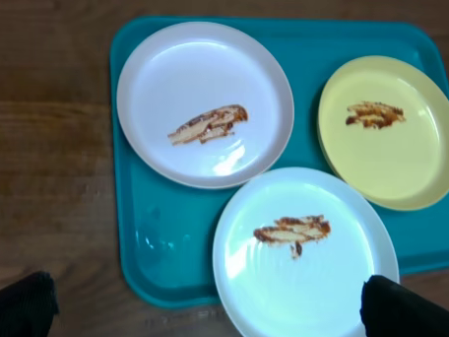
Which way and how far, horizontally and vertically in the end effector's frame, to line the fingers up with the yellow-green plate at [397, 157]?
right 22.4 cm, then down 7.4 cm
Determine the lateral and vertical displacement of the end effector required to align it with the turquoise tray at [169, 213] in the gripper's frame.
left 3.9 cm, then down 10.1 cm
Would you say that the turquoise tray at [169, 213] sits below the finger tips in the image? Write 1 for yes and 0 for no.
0
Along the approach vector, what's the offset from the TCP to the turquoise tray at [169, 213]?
19.9 cm
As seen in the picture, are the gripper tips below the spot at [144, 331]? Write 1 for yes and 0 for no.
0
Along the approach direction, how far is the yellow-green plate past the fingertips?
28.0 cm
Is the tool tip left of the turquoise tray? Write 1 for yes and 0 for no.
0
